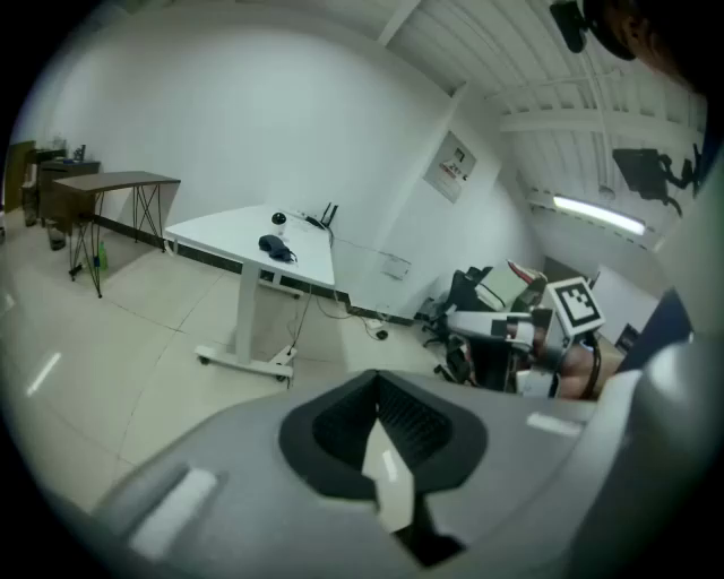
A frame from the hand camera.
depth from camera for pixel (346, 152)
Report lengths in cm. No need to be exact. It's about 122 centimeters away.
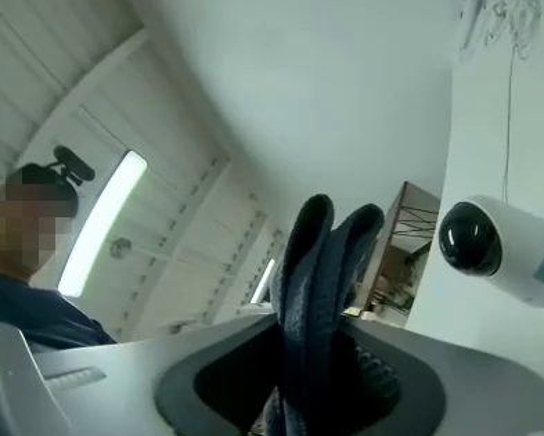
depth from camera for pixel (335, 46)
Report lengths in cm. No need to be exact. It's about 76 centimeters away.
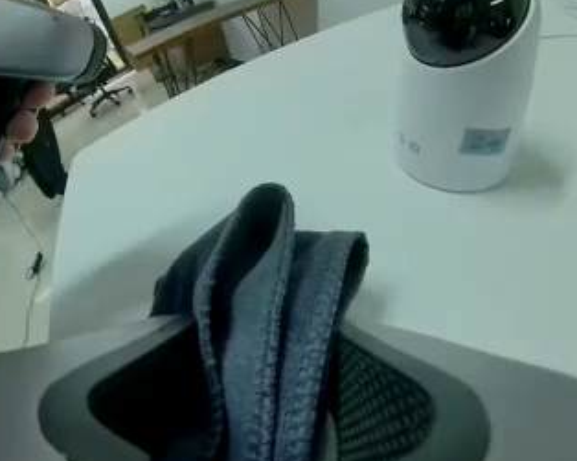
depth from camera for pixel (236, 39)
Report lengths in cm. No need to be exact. It's about 199 centimeters away.
